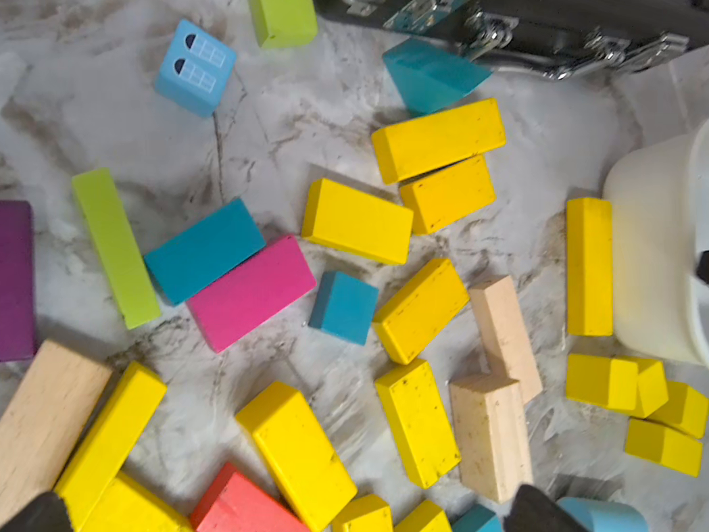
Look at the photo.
Of the light-blue cube seen at (194, 69) and the red block seen at (243, 522), which would the gripper's fingertips have to travel farther to reach?
Answer: the light-blue cube
The yellow bar seen at (410, 320) is where the light-blue cube seen at (194, 69) has to end up. Which way does it move, left or right?
Answer: right
If the robot picked up the red block seen at (243, 522) and carried it over to the yellow bar seen at (410, 320), would it move up or down in the image?
Answer: up
